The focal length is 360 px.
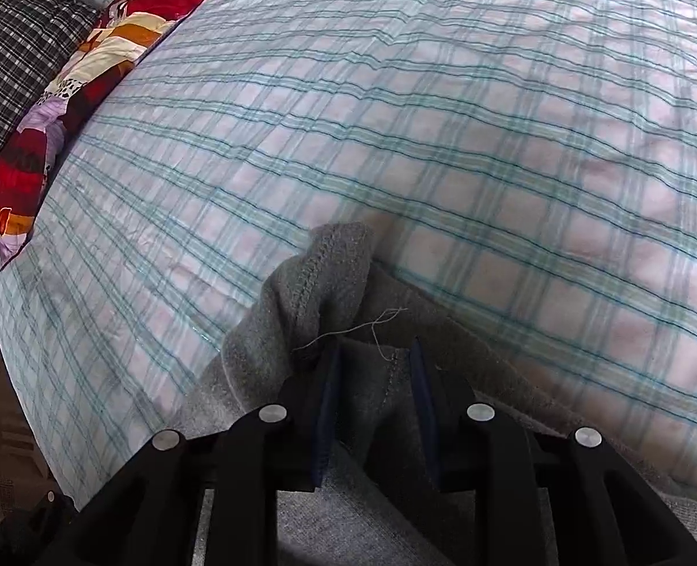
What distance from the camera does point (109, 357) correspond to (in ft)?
0.691

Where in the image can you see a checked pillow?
(2, 71)

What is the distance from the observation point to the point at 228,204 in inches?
8.47

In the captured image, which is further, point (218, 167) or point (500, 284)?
point (218, 167)

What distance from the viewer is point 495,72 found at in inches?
6.99

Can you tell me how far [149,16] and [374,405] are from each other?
2.142 ft

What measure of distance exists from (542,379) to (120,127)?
0.473 m

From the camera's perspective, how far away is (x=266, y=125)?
0.762 feet

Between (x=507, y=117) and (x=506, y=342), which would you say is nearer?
(x=506, y=342)

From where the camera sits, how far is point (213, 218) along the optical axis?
0.216 m

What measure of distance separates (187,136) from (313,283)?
0.756 feet

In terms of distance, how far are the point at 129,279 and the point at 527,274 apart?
0.852 feet

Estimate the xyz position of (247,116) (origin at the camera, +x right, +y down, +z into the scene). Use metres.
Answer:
(-0.080, -0.127, 0.245)

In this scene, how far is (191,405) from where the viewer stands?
0.390 ft

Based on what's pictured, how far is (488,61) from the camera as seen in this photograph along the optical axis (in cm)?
18.3

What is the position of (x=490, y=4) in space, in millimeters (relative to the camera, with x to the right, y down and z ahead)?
(114, -228, 207)

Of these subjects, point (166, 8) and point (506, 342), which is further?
point (166, 8)

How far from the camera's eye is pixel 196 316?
0.194 meters
